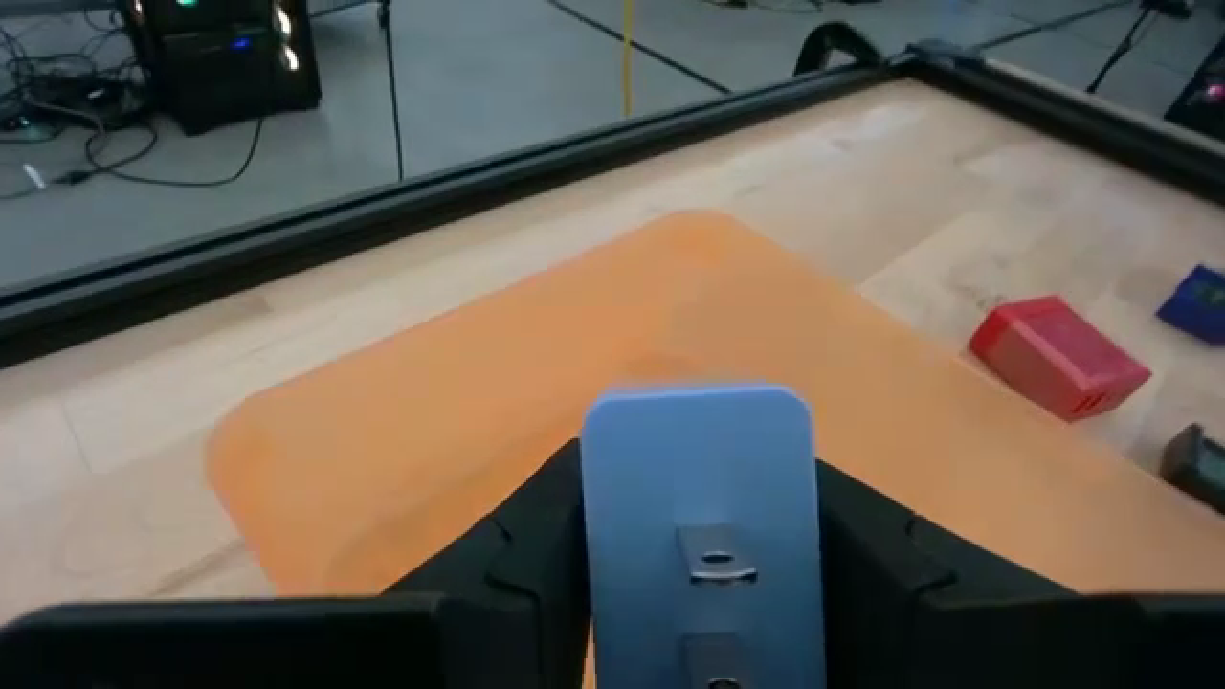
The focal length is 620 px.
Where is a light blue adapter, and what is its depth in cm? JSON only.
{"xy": [699, 502], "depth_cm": 7.5}
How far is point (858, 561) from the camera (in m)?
0.069
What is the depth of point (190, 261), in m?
0.249
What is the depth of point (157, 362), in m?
0.232
